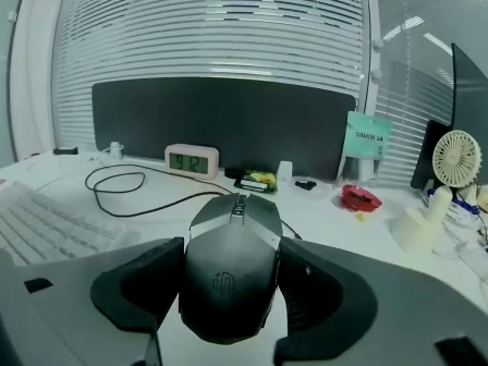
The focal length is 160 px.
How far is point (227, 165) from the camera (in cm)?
45.5
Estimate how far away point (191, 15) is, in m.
0.404
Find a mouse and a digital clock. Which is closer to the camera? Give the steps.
Mouse: pixel (230, 266), depth ≈ 7.5 cm
Digital clock: pixel (198, 161), depth ≈ 40.5 cm
Compare the depths: 7.5 < 40.5
Answer: mouse
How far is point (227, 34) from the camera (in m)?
0.410
